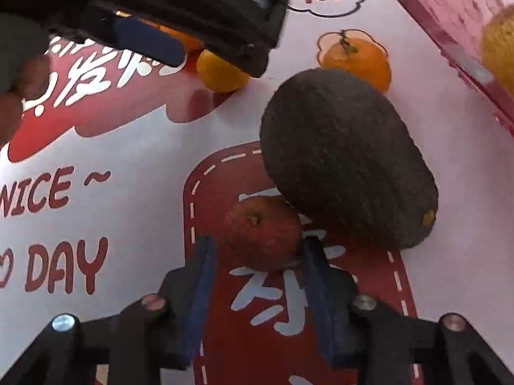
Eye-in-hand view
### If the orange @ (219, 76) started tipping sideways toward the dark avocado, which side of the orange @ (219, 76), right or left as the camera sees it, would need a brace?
Right.

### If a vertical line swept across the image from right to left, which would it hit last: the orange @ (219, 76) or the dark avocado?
The orange.

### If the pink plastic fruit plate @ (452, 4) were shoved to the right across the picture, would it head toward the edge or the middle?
The edge.

